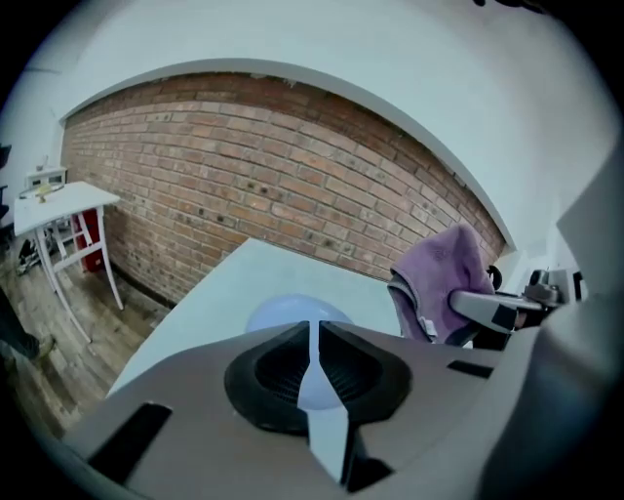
> What's the front-to-back distance from pixel (199, 316) to pixel (435, 178), relative to the camera, in cm?
33.0 cm
> Estimate the camera's range to pixel (348, 184). Use cm.
56.8 cm
> Is pixel (385, 228) less than 84 cm away from where the picture was taken? True or false?
True
> What's the z-distance of pixel (252, 291) from the camera, in cm?
34.7 cm
> How far away from the viewer does pixel (272, 123) sit, in cm?
46.7 cm
